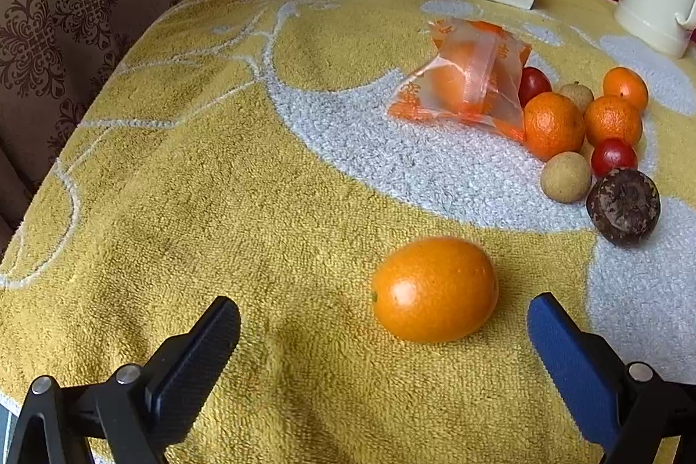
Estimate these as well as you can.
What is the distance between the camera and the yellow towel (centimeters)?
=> 18.1 cm
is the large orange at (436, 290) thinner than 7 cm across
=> yes
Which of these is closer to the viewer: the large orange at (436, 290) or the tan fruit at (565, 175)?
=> the large orange
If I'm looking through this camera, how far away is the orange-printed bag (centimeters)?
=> 18.2 cm
